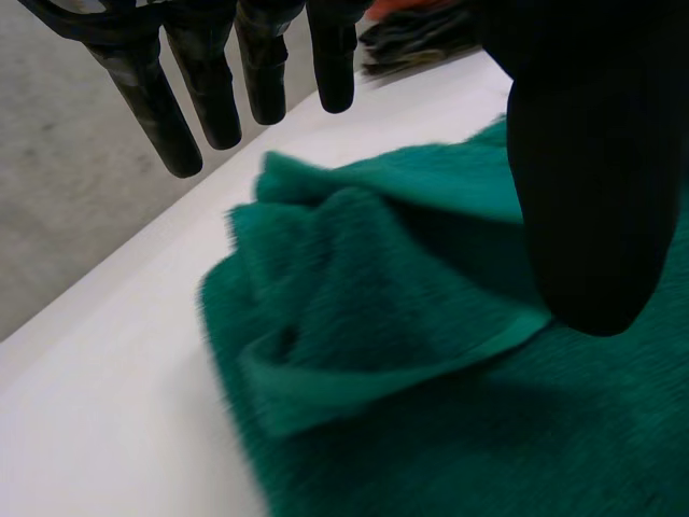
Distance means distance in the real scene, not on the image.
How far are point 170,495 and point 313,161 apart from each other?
35.4 centimetres

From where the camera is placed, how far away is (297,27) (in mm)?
870

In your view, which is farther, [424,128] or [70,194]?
[70,194]

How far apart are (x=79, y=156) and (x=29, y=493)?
46.5cm

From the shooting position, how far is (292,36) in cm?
85.6

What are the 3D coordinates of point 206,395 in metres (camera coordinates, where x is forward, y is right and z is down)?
(0.212, -0.070, 0.067)

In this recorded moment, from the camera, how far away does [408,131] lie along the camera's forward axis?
1.268 ft

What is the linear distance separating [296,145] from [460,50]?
238mm

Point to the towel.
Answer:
(409,324)

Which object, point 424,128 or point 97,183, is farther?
point 97,183

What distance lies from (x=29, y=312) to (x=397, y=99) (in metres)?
0.509

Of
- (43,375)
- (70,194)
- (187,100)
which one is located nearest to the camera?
(43,375)

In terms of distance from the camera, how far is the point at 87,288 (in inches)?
19.11

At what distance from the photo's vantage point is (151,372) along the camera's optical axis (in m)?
0.256

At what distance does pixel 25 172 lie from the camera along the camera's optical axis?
50.5 cm

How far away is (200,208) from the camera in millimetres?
534

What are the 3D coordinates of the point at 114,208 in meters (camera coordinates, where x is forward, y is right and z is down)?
(0.584, -0.321, -0.075)

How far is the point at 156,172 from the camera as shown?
63.1cm
